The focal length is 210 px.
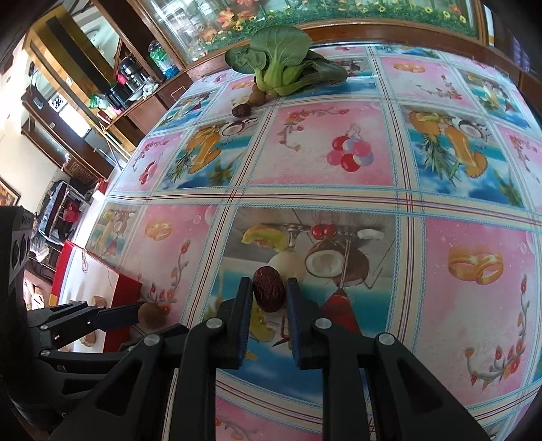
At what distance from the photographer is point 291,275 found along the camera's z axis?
126mm

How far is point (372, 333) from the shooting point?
0.09 metres

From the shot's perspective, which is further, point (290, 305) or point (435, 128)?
point (435, 128)

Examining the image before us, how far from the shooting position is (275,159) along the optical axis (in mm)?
179

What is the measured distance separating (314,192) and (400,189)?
64 millimetres

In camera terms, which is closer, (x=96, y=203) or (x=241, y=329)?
(x=241, y=329)

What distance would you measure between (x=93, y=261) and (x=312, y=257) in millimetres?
292

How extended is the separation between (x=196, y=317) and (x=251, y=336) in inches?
1.82

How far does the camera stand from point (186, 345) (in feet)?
0.20

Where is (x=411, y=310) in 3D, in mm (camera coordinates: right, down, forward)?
(79, 45, 89)

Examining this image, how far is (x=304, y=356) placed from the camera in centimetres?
6.3

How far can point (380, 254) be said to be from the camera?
0.11 metres

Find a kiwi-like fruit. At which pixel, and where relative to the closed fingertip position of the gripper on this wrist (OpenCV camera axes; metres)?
[257, 97], offset (-0.016, -0.205, 0.101)

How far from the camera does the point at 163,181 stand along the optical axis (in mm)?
238

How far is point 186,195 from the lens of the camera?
0.20m

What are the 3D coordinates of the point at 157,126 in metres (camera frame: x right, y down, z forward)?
(-0.227, -0.210, 0.345)

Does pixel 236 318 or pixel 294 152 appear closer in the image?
pixel 236 318

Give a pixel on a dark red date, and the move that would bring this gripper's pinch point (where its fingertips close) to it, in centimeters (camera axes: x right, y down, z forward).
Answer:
[269,292], offset (-0.1, -0.2, -1.8)

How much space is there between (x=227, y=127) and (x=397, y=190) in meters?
0.21
